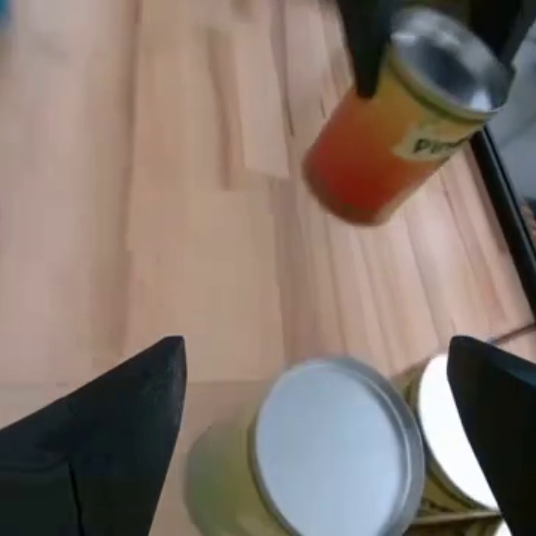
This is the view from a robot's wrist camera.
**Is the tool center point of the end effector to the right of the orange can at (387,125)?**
Nope

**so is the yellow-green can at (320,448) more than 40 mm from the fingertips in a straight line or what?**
Yep

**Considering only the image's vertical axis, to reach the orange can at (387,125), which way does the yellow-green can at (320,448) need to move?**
Up

